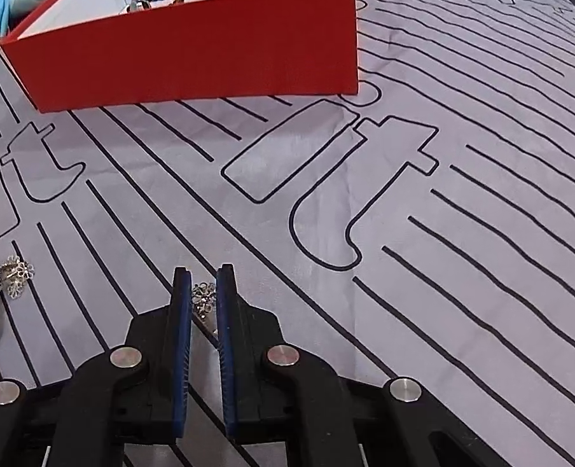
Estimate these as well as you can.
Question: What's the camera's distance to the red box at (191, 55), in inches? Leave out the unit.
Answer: 7.8

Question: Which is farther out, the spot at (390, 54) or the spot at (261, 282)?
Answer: spot at (390, 54)

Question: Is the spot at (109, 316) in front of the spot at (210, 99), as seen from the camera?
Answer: Yes.

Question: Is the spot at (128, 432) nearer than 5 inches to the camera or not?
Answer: Yes.

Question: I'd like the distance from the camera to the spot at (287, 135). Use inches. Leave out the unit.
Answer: 7.9

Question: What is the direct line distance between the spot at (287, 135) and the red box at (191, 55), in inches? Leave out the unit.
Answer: 2.8

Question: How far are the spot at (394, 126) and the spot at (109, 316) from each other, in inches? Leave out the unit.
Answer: 6.5

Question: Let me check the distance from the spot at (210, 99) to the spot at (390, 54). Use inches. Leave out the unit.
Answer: 4.7

